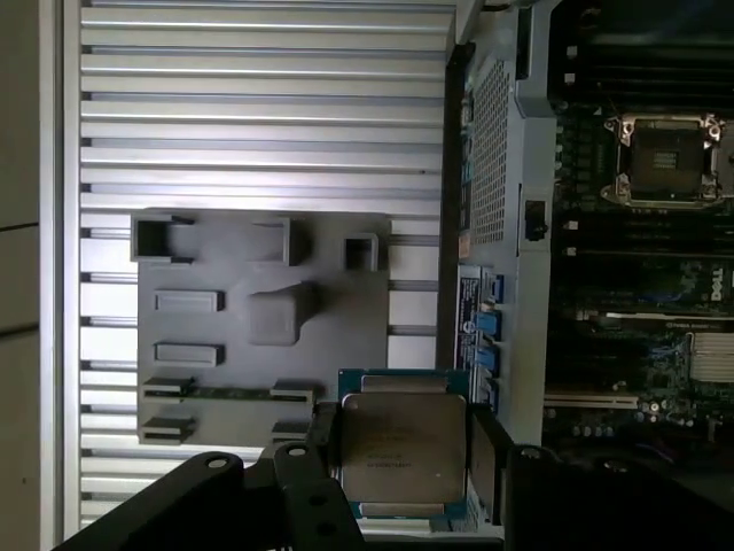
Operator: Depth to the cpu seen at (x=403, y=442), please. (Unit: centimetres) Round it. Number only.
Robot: 16
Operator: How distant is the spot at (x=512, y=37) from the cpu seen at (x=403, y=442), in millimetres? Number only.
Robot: 207
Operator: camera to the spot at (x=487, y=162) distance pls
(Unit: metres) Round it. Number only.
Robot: 0.29
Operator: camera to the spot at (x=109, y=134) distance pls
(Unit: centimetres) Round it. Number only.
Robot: 39
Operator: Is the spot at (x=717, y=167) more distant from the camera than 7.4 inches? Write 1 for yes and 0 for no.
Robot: 1
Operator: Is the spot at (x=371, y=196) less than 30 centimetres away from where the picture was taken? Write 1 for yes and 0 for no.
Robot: 0
